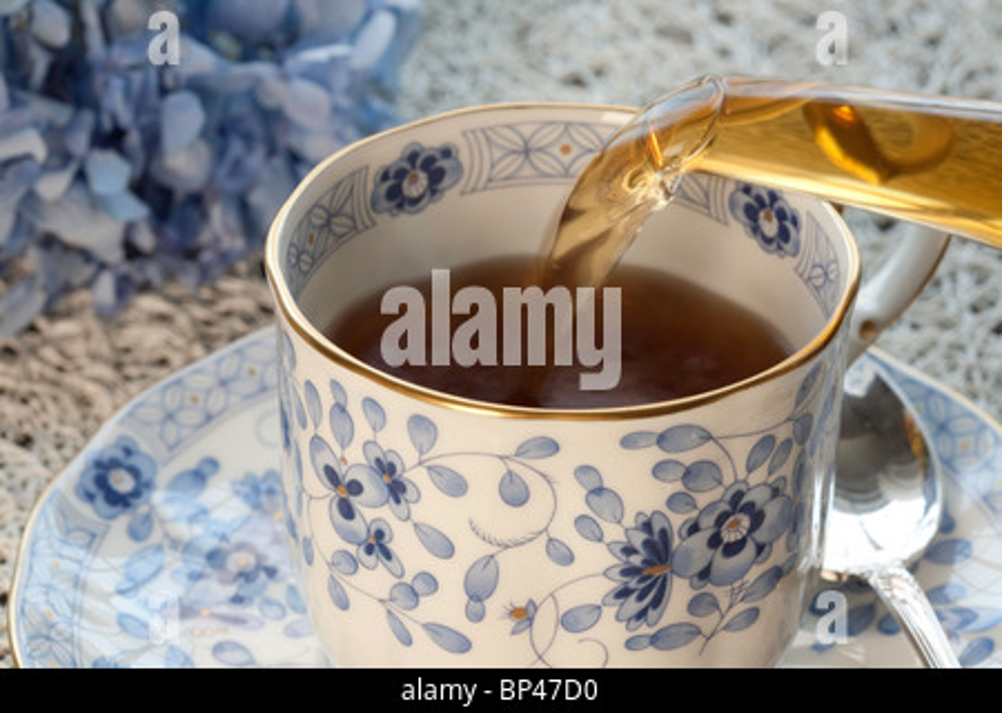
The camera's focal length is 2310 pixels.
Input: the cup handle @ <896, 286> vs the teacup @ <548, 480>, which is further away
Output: the cup handle
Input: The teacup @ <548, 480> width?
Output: approximately 82 mm
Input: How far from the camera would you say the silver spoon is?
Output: approximately 362 mm
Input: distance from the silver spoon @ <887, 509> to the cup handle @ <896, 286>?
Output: approximately 35 mm
